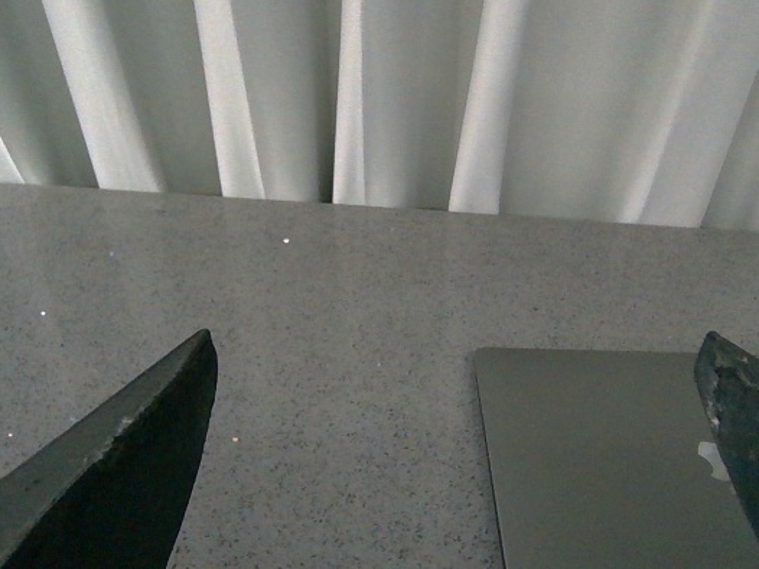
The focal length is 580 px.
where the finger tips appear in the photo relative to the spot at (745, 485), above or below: Above.
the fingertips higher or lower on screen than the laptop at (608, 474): Higher.
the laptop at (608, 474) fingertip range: 12 in.
